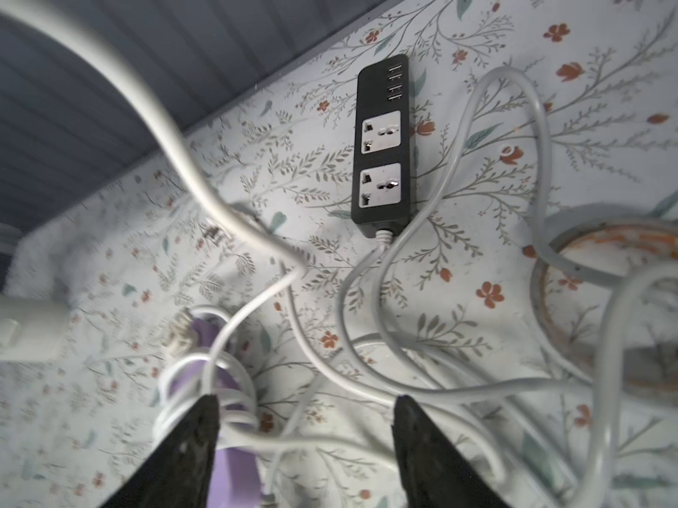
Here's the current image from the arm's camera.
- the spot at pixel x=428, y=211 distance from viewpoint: 9 in.
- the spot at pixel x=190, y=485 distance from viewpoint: 3 in.
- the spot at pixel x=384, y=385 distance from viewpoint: 8 in.
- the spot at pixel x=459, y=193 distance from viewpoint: 10 in.
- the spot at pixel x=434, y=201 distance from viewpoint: 9 in.
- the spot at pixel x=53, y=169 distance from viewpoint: 19 in.
